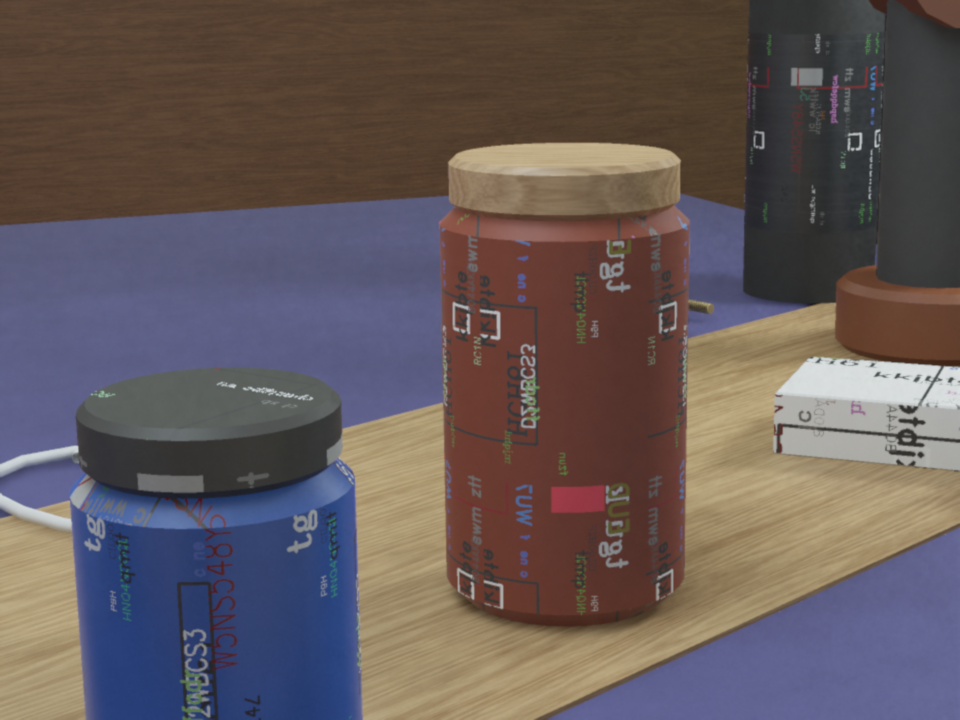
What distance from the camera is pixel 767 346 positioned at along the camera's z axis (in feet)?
2.837

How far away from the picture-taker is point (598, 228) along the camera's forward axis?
478mm

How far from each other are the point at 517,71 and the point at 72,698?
4214mm

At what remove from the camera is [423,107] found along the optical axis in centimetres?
447.8

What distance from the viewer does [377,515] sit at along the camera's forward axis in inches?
24.06

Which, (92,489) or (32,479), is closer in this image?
(92,489)

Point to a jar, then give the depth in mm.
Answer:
[565,380], 484 mm

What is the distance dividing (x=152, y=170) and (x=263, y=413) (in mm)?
3927

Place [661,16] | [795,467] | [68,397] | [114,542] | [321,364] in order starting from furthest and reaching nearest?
[661,16] → [321,364] → [68,397] → [795,467] → [114,542]

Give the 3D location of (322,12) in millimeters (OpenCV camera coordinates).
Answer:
(-397, -875, 4301)

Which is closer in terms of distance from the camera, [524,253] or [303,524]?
[303,524]

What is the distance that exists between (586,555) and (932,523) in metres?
0.160

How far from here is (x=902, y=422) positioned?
65.6 centimetres

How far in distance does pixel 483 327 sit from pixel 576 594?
0.083 m

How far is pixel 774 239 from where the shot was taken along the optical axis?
3.182ft

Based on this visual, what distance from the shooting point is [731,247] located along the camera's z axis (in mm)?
1168

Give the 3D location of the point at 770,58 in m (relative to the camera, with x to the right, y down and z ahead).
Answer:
(0.162, -0.168, 0.951)

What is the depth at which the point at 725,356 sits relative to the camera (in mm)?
845
